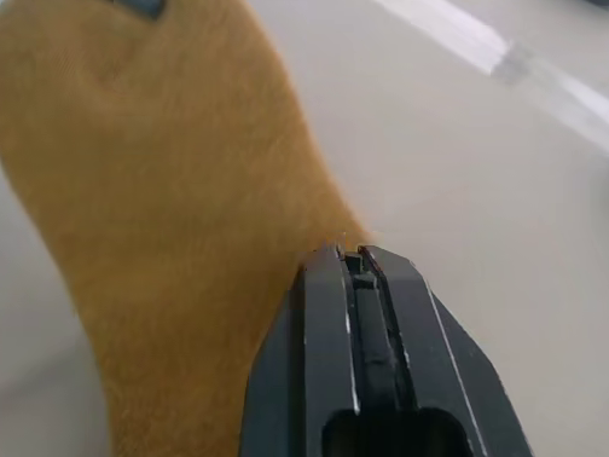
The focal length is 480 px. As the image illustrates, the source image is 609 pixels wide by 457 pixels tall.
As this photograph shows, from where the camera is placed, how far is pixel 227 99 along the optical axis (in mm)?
109

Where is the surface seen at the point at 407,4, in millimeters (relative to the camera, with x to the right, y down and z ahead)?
(67, -147, 307)

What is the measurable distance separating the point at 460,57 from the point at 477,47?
23 mm

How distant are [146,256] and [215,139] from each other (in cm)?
3.0

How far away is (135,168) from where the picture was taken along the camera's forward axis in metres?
0.107

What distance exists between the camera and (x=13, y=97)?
0.106m

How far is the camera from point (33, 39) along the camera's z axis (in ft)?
0.348

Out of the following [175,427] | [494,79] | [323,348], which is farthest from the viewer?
[494,79]

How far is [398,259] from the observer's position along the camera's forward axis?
0.283 feet

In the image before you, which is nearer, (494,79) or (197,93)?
(197,93)

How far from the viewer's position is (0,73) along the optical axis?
10.6cm

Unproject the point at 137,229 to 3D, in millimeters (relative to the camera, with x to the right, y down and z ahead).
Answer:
(-38, 0, 107)

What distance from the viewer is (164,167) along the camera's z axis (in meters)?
0.107

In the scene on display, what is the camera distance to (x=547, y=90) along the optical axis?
277mm

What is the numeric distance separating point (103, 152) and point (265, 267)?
4.5cm

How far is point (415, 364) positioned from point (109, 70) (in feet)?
0.306

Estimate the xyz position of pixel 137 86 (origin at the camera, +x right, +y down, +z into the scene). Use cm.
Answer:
(-3.9, -3.3, 10.9)

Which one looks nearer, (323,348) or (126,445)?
(323,348)

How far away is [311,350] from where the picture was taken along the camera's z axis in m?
0.064

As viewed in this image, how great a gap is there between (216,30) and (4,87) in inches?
1.97

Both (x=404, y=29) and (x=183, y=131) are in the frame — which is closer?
(x=183, y=131)

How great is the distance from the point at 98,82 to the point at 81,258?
0.040 m

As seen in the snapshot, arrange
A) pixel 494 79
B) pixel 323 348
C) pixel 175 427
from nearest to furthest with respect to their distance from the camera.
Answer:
pixel 323 348 < pixel 175 427 < pixel 494 79
